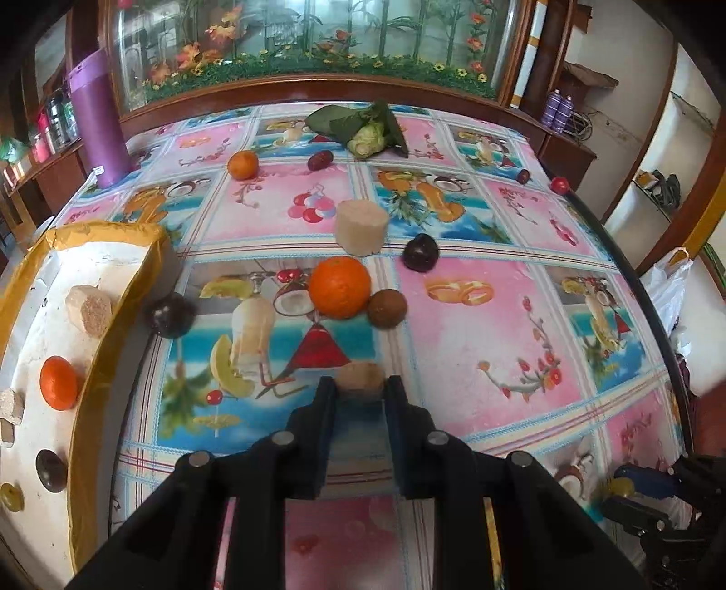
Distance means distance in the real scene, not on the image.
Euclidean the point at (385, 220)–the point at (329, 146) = 200mm
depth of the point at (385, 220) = 172mm
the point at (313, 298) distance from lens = 146mm
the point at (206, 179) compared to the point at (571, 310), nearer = the point at (571, 310)
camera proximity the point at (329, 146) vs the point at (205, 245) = the point at (205, 245)
